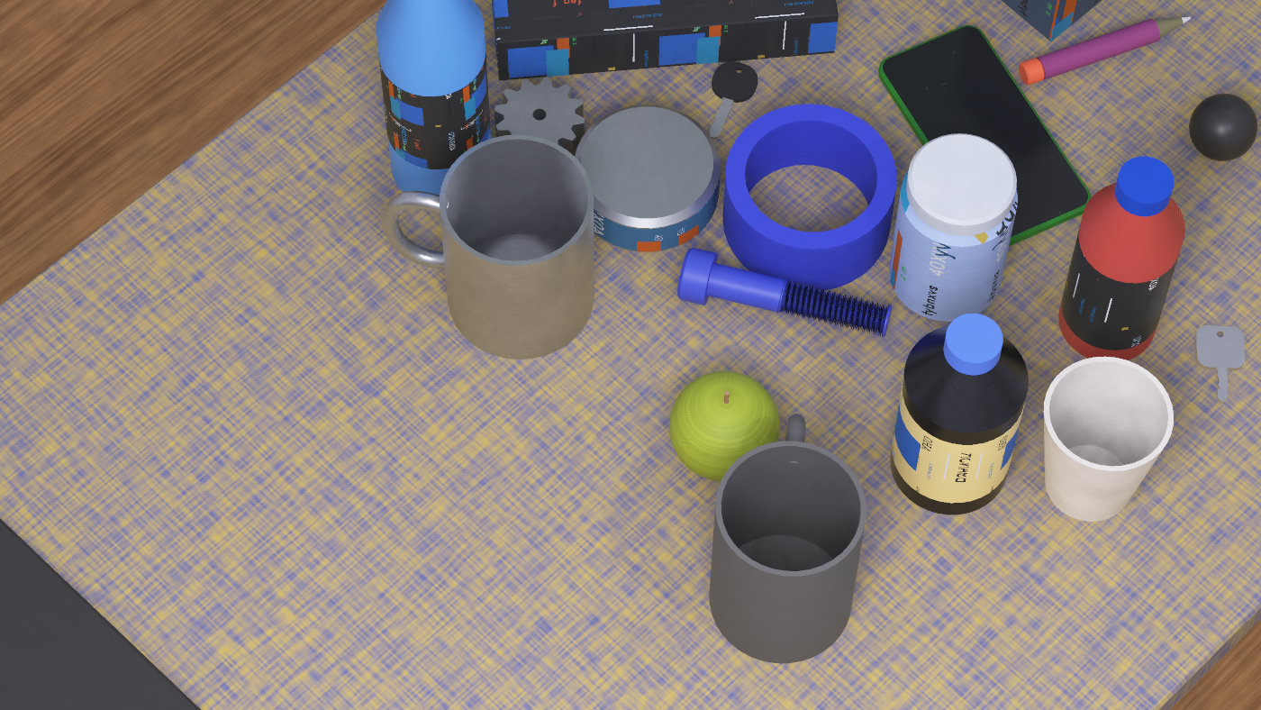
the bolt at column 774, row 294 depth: 1.8 metres
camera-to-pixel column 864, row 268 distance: 1.8 metres
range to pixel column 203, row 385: 1.8 metres
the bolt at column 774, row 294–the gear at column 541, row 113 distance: 0.2 metres
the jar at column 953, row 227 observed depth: 1.7 metres
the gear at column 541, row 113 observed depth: 1.9 metres
